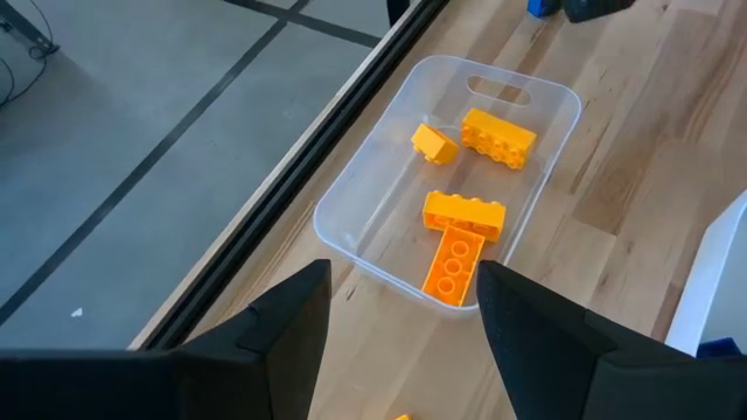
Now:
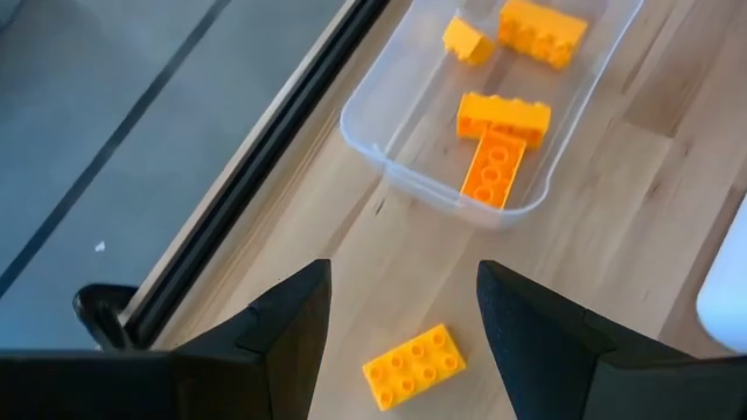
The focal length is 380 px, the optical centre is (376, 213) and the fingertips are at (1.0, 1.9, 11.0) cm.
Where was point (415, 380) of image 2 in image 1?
out of view
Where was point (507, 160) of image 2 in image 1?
[467, 253]
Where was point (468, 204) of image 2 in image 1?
[430, 300]
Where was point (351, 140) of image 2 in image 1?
[323, 235]
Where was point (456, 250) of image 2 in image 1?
[421, 340]
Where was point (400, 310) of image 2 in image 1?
[367, 398]
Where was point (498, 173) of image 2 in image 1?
[460, 265]
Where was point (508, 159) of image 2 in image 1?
[468, 252]
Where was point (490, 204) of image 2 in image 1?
[450, 300]
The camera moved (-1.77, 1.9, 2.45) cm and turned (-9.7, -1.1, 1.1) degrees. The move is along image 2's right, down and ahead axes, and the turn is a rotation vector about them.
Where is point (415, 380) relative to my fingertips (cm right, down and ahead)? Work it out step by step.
Match in image 1: out of view, so can't triangulate
Depth by eye ≈ 25.2 cm
Right of the camera = (x − centre x) × depth / focal length = (415 − 376) × 25.2 / 380 = 2.6 cm
Down from the camera = (y − centre y) × depth / focal length = (380 − 213) × 25.2 / 380 = 11.1 cm
Offset = (right, down, depth) − fingertips = (2.6, 11.1, 25.2) − (1.0, 1.9, 11.0) = (1.6, 9.2, 14.2) cm
Is that point where the fingertips would close? no
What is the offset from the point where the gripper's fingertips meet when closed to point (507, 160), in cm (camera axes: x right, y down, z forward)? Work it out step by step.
Match in image 1: (467, 253)
Lens distortion: small
Without the rotation = (467, 253) rotated by (9.7, 1.1, -1.1) degrees = (475, 187)
Disparity in x = 475 − 507 = -32 px
Pixels from centre = 475 − 376 = 99 px
Depth = (focal length × move right − pixels from centre × move ahead) / disparity = (380 × (-1.77) − 99 × 2.45) / (-32) = (-672.6 − 242.55) / (-32) = -915.15 / (-32) = 28.6 cm
Right of the camera = (x − centre x) × depth / focal length = (507 − 376) × 28.6 / 380 = 9.9 cm
Down from the camera = (y − centre y) × depth / focal length = (160 − 213) × 28.6 / 380 = -4.0 cm
Offset = (right, down, depth) − fingertips = (9.9, -4.0, 28.6) − (1.0, 1.9, 11.0) = (8.9, -5.9, 17.6) cm
Is that point where the fingertips would close? no
